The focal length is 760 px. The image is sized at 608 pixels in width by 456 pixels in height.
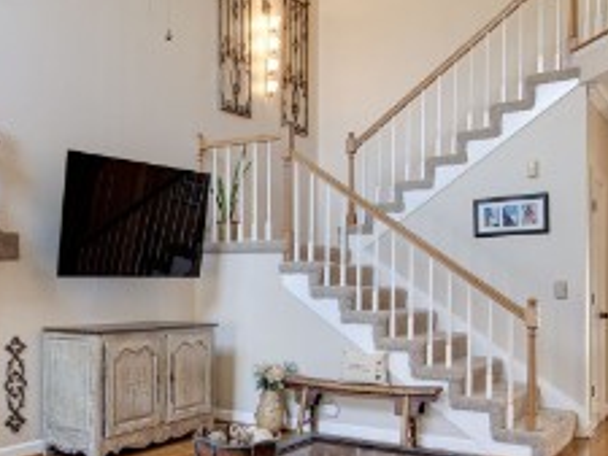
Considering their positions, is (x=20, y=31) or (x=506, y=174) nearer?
(x=20, y=31)

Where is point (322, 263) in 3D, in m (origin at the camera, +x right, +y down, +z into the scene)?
(0.12, 0.29, 6.09)

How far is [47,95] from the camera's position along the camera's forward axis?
16.5ft

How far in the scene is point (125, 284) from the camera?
5632mm

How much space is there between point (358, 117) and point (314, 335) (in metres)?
3.27

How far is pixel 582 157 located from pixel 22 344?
438 centimetres

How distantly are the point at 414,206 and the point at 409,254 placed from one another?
0.55m

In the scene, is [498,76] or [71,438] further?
[498,76]

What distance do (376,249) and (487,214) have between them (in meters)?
0.94

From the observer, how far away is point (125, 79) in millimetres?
5770

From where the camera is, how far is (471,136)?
6.75 meters

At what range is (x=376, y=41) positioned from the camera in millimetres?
8407

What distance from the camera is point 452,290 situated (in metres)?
6.52

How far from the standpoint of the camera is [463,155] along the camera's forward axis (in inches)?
267

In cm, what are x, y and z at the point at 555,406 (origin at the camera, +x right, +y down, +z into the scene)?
(192, 142, 624)

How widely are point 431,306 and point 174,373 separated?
2.11 meters

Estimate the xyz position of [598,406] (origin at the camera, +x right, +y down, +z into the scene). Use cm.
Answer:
(236, 149, 660)

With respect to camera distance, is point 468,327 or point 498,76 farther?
point 498,76

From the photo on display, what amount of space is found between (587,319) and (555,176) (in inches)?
44.6

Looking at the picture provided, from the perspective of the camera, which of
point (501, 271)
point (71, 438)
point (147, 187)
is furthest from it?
point (501, 271)

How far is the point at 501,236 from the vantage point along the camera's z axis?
6.55 m

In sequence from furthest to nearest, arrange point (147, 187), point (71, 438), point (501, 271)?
point (501, 271), point (147, 187), point (71, 438)

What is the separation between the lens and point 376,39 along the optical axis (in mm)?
8413
